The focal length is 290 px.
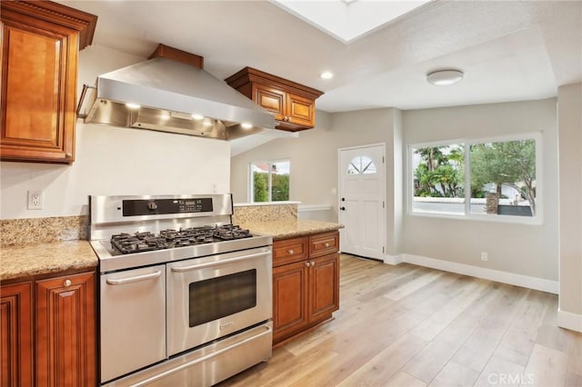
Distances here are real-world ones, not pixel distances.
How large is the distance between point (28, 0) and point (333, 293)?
9.69 feet

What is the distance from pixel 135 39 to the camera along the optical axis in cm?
205

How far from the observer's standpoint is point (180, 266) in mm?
1710

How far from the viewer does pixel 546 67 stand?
109 inches

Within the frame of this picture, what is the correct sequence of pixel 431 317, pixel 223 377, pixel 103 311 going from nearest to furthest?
pixel 103 311 < pixel 223 377 < pixel 431 317

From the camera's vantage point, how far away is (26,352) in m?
1.34

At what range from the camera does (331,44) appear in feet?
6.95

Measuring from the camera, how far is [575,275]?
265cm

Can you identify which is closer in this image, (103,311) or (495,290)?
(103,311)

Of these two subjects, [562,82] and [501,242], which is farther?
[501,242]

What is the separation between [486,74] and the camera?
3.06 meters

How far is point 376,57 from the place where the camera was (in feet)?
7.72

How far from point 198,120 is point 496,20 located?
2124 mm

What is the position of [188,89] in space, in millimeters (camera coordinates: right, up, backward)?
(-679, 691, -1915)

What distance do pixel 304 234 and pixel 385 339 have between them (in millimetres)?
1127

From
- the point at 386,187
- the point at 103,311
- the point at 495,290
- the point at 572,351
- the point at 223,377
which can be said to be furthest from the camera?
the point at 386,187

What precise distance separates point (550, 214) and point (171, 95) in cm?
442

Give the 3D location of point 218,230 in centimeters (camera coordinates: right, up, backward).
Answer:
(-57, -29, -226)

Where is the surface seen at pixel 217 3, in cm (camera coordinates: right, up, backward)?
(-42, 108, -164)

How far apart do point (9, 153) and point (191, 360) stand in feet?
5.11

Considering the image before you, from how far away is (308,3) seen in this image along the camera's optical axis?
1895 mm

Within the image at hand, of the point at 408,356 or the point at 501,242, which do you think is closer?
the point at 408,356

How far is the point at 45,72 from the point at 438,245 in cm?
493
